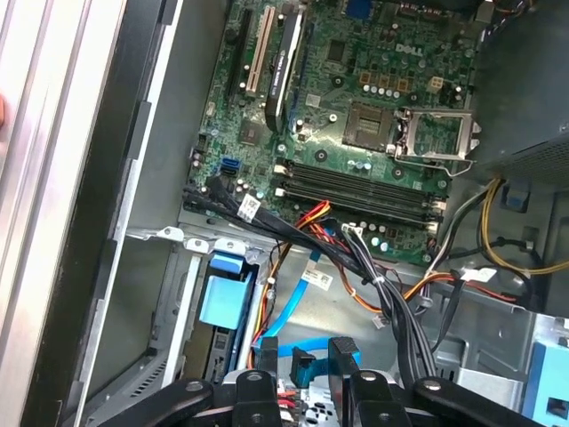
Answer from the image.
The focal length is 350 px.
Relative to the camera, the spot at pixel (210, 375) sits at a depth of 19.8 centimetres.
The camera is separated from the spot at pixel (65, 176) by 36.4 centimetres.
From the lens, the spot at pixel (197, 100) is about 32.3 centimetres away.
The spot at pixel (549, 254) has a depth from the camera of 33.3 centimetres.
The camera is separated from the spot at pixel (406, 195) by 33.0 centimetres.
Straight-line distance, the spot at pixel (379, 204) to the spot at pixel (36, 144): 35.6 centimetres.
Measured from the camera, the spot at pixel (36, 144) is 36.6 centimetres away.
